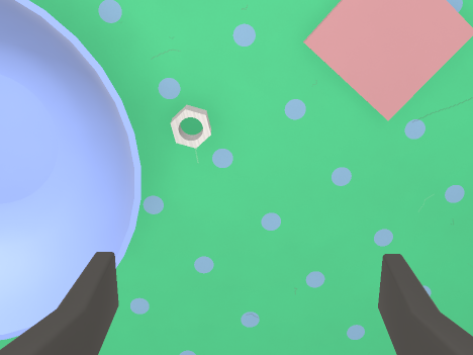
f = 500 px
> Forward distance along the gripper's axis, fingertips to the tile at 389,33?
The tile at 389,33 is 11.9 cm ahead.
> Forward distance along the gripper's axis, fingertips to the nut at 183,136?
The nut at 183,136 is 11.1 cm ahead.
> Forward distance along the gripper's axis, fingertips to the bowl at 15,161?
The bowl at 15,161 is 10.9 cm ahead.
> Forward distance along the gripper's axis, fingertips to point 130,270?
Point 130,270 is 11.7 cm ahead.
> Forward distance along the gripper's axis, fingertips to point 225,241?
Point 225,241 is 12.0 cm ahead.
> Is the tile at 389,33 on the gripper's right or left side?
That's right.
